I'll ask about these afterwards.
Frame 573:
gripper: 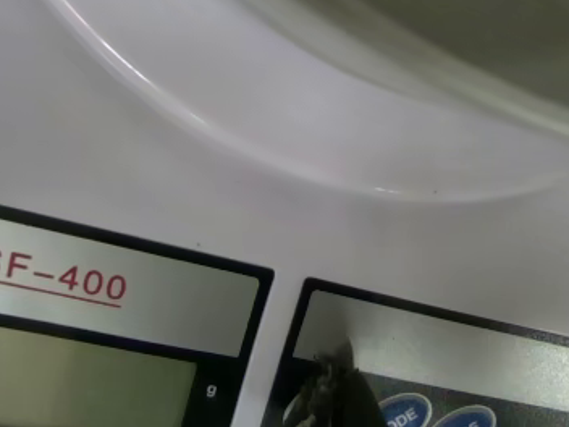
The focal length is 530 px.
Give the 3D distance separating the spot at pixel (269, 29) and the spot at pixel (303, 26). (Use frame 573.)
~0.5 cm.
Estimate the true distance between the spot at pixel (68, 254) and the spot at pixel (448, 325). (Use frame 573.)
~6.8 cm.
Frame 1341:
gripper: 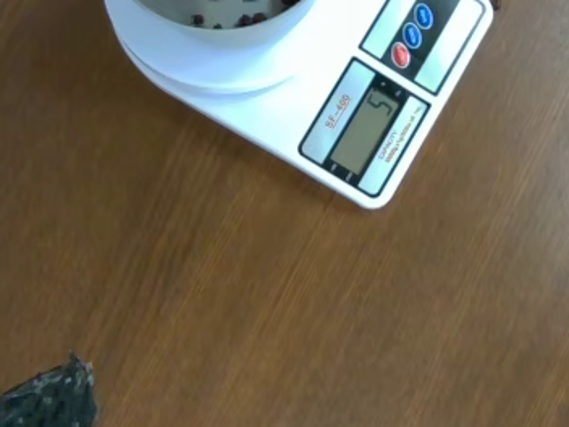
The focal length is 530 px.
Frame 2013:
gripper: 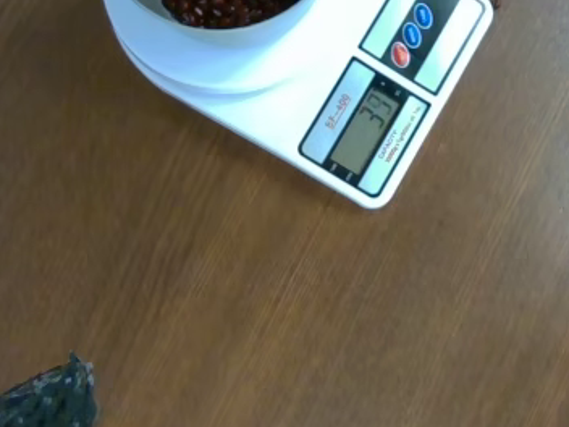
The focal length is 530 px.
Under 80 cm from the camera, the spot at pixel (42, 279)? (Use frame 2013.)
Yes.
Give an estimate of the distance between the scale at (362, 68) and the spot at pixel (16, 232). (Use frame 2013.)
~23.5 cm.
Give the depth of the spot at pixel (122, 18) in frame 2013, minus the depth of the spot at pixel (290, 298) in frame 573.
20.7 cm.
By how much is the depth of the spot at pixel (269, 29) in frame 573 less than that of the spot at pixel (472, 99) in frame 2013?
24.0 cm.
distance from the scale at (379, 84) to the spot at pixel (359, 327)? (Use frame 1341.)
~14.7 cm.
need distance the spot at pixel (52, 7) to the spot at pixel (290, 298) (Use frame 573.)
~5.9 cm.
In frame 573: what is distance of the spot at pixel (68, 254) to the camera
~8.9 cm.
